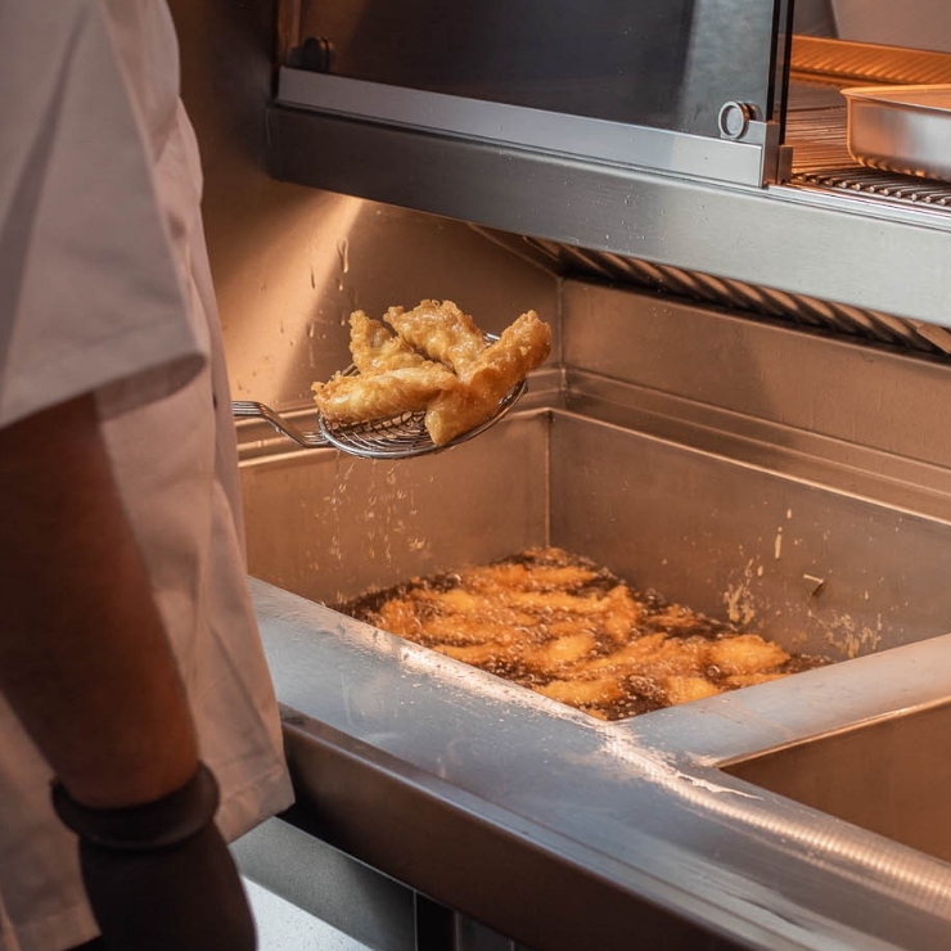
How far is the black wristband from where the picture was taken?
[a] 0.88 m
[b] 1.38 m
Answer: [b]
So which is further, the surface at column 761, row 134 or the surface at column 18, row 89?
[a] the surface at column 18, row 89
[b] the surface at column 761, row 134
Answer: [b]
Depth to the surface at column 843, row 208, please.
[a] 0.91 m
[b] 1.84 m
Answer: [b]
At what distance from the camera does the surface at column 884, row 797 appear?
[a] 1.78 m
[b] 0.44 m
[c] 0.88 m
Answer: [a]
